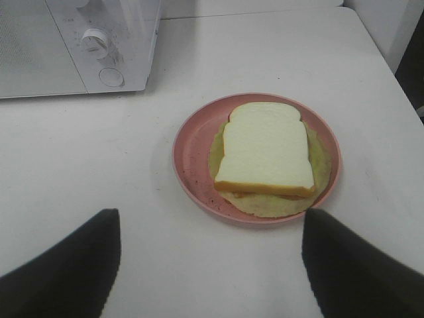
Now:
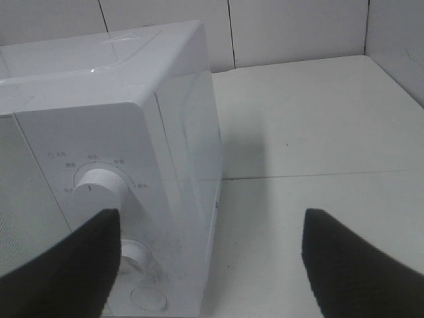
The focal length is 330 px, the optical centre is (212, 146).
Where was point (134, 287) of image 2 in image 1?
[101, 68]
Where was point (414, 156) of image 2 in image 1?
out of view
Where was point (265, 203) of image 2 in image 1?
[193, 33]
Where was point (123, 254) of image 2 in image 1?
[94, 35]
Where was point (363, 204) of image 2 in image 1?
[261, 32]
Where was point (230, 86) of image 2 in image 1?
out of view
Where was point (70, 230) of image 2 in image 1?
[54, 22]
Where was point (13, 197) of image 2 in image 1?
out of view
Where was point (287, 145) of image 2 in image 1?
out of view
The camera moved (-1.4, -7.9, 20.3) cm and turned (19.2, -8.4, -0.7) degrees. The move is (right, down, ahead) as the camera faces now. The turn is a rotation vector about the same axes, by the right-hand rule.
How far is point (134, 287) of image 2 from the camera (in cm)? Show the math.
Same point in image 1: (101, 68)
Lens distortion: small
Corrected for the turn = (101, 68) rotated by (-19.2, 8.4, 0.7) degrees = (155, 180)
Shift in y = 180 - 287 = -107 px
Pixels from centre = 180 - 146 = 34 px
Depth = (focal length * move down - pixels from centre * move ahead) / shift = (330 * (-7.9) - 34 * 20.3) / (-107) = (-2607 - 690.2) / (-107) = -3297.2 / (-107) = 30.8 cm
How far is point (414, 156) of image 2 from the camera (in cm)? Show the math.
Same point in image 1: out of view, so can't triangulate
Depth ≈ 54.1 cm
